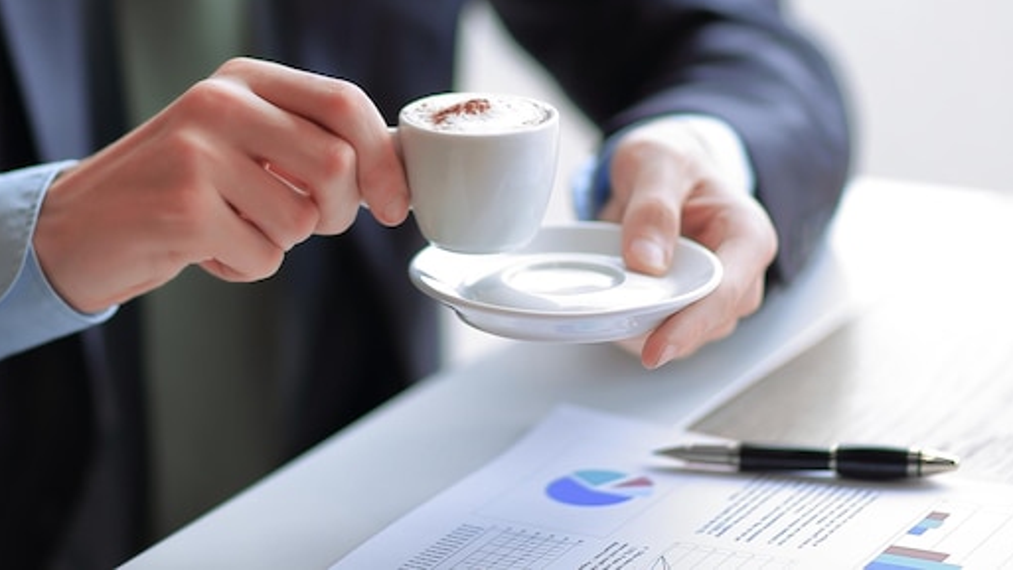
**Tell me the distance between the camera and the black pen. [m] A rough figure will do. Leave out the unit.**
1.00

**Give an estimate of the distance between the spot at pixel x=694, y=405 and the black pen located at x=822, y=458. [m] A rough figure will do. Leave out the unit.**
0.10

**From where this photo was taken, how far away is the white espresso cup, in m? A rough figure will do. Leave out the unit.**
0.95

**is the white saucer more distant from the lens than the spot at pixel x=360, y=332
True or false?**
False.

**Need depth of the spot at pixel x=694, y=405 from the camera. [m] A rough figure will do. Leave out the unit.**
1.08

